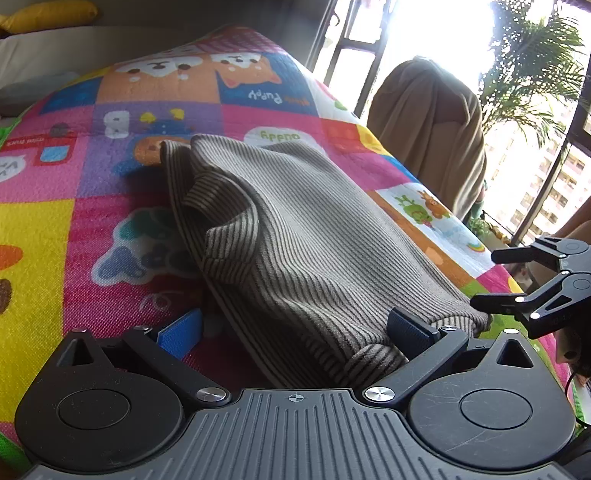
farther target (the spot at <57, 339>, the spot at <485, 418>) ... The spot at <57, 339>.
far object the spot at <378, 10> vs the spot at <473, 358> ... The spot at <378, 10>.
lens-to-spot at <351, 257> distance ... 0.20 meters.
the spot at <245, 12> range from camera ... 0.86 meters.
